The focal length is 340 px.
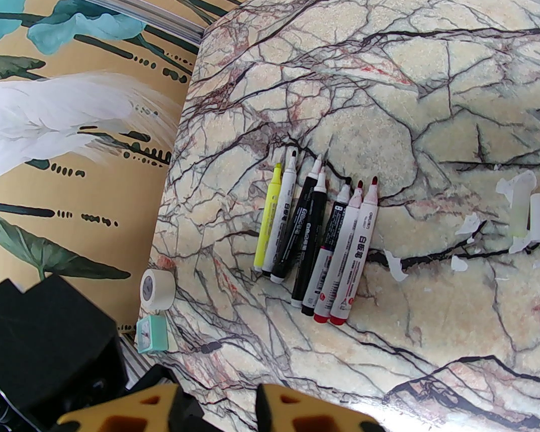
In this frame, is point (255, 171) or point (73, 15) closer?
point (255, 171)

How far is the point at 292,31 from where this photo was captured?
42.3cm

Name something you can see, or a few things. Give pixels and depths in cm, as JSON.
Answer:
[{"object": "white tape roll", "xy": [158, 288], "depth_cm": 50.3}, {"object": "teal box", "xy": [152, 335], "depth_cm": 49.5}]

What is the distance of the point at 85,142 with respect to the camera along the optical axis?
59.4 cm

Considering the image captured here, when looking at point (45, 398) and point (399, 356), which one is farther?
point (399, 356)

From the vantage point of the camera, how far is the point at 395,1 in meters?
0.295

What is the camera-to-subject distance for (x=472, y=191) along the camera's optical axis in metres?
0.220

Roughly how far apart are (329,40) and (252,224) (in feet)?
0.802

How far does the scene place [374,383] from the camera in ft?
0.808

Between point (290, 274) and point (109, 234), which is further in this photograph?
point (109, 234)

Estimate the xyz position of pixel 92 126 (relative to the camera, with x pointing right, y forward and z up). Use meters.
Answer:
(-0.355, 0.602, 0.181)

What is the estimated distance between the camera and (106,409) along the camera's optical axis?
0.211 feet

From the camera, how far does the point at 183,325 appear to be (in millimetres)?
481

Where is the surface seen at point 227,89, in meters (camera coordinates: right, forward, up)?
(-0.067, 0.527, 0.207)

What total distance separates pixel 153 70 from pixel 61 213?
1.223 feet

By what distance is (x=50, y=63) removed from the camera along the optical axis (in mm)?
523

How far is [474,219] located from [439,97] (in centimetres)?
10.9

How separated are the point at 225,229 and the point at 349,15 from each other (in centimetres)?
32.2
